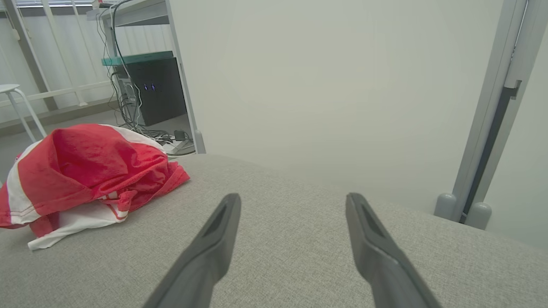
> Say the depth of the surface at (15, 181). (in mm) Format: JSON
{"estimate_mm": 312}
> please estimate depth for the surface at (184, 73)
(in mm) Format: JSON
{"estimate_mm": 1059}
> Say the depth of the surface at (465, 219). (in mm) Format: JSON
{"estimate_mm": 584}
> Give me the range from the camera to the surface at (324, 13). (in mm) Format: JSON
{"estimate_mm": 638}
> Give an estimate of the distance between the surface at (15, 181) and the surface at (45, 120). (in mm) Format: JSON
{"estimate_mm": 2392}
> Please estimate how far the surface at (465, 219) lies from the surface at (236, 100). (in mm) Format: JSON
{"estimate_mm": 763}
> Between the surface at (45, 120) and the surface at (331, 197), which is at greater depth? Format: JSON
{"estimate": "surface at (45, 120)"}
